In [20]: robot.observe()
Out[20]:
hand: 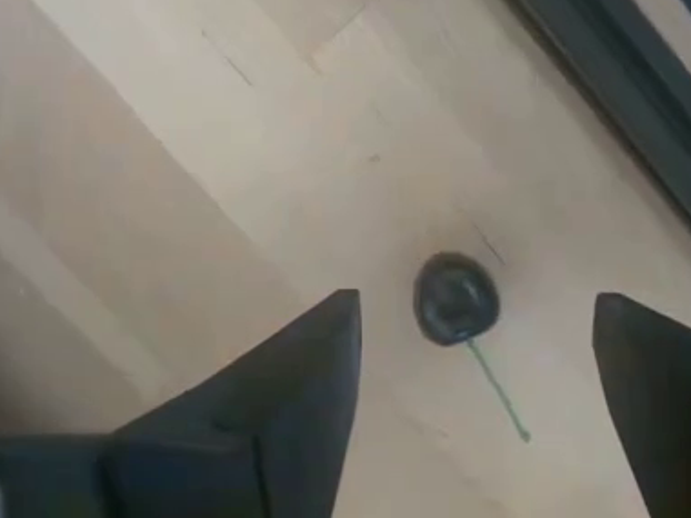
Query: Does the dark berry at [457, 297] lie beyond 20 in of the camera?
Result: Nope.
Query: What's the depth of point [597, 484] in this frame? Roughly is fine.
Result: Around 7 in.
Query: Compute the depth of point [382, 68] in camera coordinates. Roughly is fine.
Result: Around 6 in.
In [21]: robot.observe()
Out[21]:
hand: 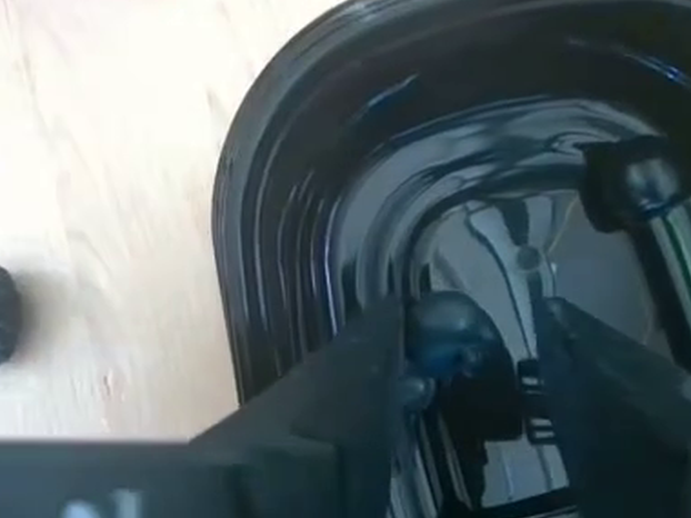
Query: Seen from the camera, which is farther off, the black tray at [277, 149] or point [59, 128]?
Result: Point [59, 128].
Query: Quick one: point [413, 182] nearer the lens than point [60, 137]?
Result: Yep.
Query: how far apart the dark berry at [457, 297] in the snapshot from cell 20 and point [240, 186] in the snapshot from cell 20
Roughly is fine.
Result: Around 3 in.
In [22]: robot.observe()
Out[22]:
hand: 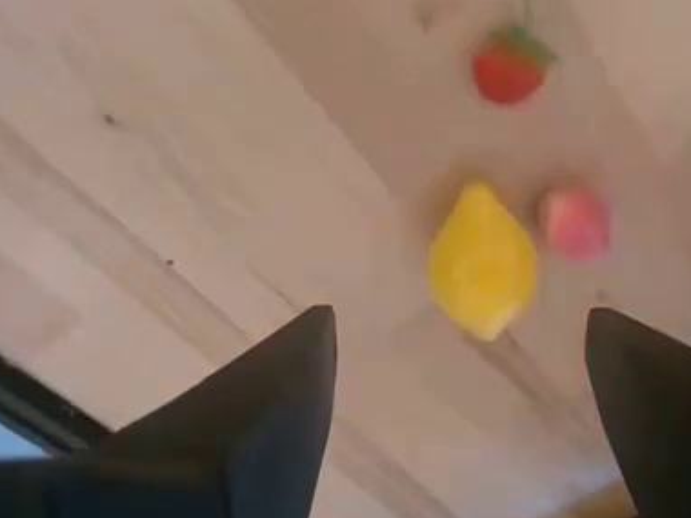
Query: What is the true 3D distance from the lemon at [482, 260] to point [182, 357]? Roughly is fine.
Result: Around 6 in.
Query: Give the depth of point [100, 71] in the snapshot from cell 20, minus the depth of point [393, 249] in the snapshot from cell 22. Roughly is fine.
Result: -3 in.
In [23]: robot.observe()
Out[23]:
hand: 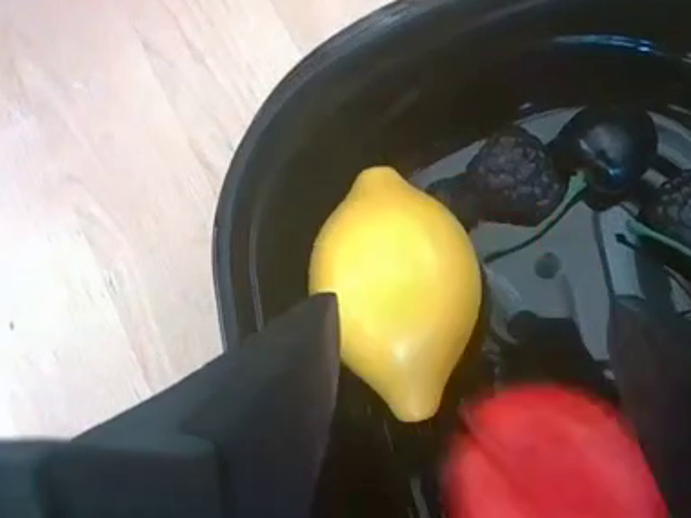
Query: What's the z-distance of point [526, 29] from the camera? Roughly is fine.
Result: Around 6 in.
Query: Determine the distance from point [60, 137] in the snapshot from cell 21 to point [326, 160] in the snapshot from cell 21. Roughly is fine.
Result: Around 3 in.
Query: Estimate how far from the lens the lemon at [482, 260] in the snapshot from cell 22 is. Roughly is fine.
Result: Around 8 in.
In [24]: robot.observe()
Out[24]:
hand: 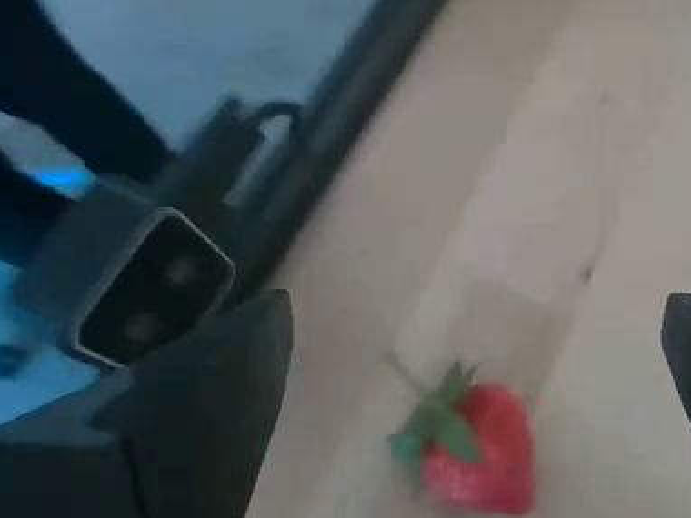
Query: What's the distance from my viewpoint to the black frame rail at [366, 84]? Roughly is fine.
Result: Around 9 in.
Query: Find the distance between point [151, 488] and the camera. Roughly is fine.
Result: Around 3 in.
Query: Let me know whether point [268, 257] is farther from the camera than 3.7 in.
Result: Yep.
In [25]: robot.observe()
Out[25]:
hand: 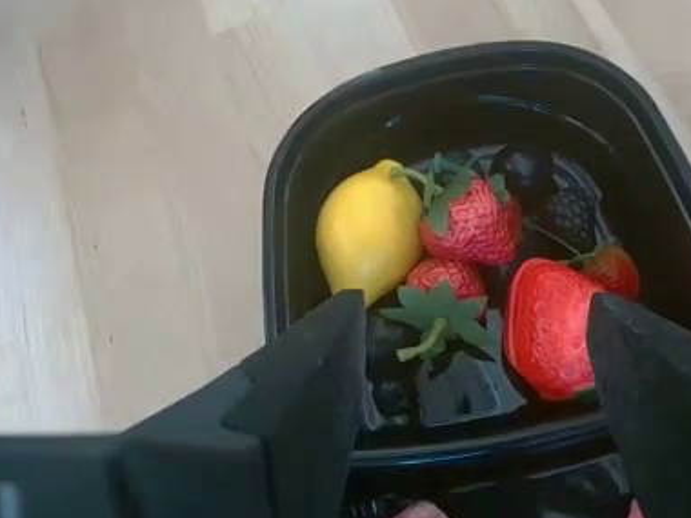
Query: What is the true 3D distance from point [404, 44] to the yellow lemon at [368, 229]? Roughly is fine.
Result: Around 5 in.
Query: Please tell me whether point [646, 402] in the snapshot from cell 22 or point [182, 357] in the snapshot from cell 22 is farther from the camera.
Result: Point [182, 357] in the snapshot from cell 22.
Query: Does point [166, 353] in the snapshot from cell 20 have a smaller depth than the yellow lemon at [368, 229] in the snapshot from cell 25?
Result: Yep.
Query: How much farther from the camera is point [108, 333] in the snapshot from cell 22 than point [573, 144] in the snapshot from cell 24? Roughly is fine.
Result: 3 in.
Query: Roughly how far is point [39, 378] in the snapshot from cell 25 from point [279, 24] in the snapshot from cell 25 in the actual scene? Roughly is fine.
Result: Around 8 in.
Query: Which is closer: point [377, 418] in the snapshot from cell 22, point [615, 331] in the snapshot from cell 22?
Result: Point [615, 331] in the snapshot from cell 22.
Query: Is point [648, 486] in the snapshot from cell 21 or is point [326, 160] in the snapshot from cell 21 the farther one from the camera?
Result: Point [326, 160] in the snapshot from cell 21.
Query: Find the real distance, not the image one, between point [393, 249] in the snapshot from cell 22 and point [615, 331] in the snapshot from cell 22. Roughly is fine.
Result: Around 7 in.
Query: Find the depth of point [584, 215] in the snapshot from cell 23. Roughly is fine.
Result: Around 6 in.
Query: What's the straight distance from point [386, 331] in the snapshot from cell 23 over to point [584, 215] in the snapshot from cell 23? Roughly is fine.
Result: Around 3 in.
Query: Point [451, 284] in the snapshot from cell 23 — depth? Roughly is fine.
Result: Around 6 in.
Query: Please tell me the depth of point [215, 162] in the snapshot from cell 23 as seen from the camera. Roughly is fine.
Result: Around 8 in.
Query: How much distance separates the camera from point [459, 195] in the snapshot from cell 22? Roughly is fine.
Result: Around 9 in.
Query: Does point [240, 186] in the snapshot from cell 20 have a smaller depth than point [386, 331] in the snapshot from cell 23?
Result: Nope.
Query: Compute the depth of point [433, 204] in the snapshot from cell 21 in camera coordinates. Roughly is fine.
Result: Around 6 in.
